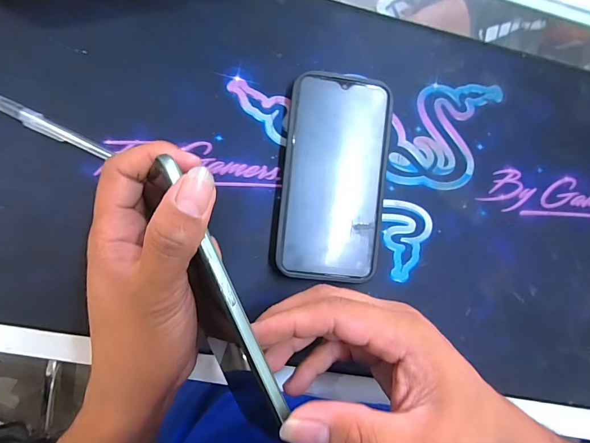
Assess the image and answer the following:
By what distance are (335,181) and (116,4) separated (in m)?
0.21

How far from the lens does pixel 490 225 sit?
1.005ft

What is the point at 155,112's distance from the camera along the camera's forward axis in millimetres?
269

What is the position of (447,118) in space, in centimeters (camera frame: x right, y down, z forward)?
(12.8, -8.7, 30.1)

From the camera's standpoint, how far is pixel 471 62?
305 mm

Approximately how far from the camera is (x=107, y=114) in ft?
0.86

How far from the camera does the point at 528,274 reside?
1.014 feet

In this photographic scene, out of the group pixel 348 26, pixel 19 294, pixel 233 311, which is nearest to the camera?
pixel 233 311

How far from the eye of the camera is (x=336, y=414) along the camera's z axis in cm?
16.1

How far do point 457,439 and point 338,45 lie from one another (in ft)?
0.90

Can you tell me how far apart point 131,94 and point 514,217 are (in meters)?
0.33

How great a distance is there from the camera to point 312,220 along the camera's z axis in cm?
27.7

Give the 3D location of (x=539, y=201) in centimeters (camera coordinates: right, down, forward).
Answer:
(21.1, -1.8, 31.1)

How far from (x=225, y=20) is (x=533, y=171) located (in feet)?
0.94

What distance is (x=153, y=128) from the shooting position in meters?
0.27

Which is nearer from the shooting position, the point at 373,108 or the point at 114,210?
the point at 114,210

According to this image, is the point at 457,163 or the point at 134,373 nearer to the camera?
the point at 134,373

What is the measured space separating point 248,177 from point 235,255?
2.44 inches

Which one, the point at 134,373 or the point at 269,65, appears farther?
the point at 269,65

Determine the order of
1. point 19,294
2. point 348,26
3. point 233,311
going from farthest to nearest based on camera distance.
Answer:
point 348,26
point 19,294
point 233,311

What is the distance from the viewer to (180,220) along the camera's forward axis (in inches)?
6.19

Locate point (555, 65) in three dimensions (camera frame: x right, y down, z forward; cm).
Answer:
(22.3, -13.4, 30.8)

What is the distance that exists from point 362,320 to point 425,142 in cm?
17.9
